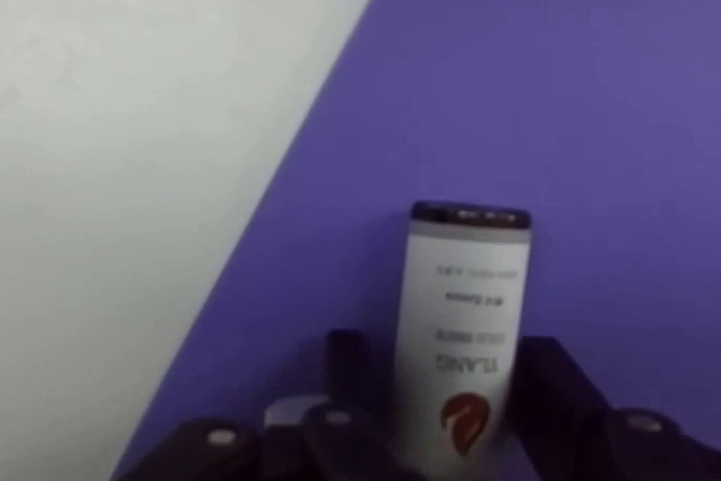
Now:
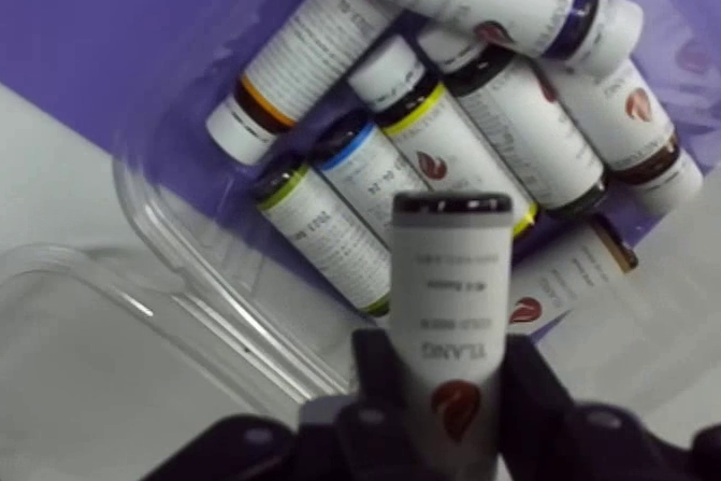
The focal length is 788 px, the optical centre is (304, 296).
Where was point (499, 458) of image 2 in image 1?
on the gripper
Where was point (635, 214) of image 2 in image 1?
out of view
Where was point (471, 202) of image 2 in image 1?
moved
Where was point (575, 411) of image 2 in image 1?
on the gripper
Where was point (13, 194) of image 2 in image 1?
out of view
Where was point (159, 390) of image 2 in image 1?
out of view
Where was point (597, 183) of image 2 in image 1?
out of view
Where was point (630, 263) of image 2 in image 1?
out of view
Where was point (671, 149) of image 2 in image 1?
out of view
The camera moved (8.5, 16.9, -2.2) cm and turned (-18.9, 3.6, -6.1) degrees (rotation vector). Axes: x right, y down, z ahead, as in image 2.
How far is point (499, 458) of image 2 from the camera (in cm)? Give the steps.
Match in image 1: it moves with the camera, so can't triangulate
Estimated depth ≈ 16.2 cm
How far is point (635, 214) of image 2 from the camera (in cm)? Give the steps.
Match in image 1: out of view, so can't triangulate
Estimated depth ≈ 26.8 cm
